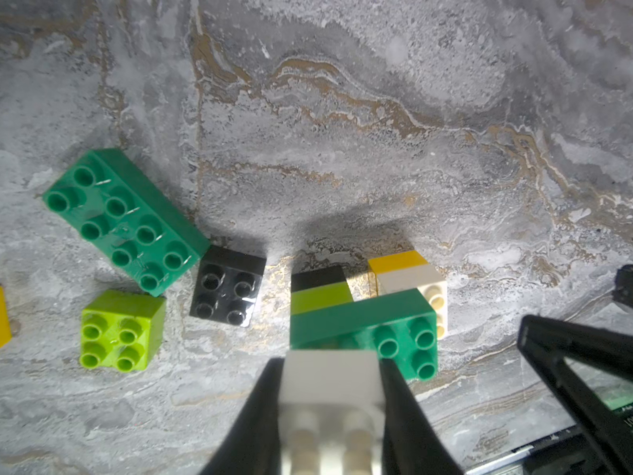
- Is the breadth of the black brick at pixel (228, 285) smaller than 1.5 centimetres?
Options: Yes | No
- No
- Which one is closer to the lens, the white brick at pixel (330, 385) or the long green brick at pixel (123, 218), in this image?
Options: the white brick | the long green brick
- the white brick
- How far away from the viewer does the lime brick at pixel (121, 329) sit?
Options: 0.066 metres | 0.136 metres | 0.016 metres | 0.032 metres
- 0.136 metres
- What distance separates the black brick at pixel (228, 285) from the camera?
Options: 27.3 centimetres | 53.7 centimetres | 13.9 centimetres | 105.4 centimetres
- 13.9 centimetres
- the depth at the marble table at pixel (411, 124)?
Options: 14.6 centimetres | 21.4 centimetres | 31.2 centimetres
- 14.6 centimetres
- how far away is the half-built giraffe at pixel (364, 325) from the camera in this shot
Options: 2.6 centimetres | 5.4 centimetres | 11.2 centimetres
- 11.2 centimetres
